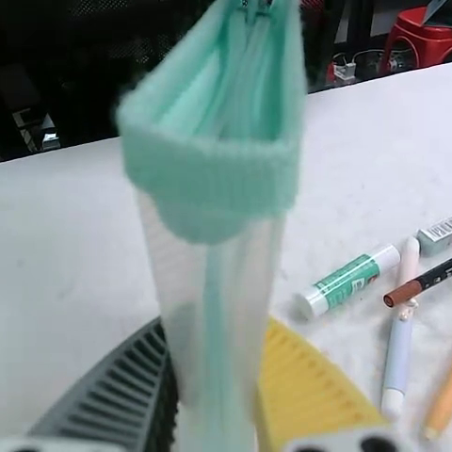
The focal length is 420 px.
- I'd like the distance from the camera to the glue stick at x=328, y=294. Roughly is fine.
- 0.28 m
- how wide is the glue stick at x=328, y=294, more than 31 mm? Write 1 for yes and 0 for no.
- 0
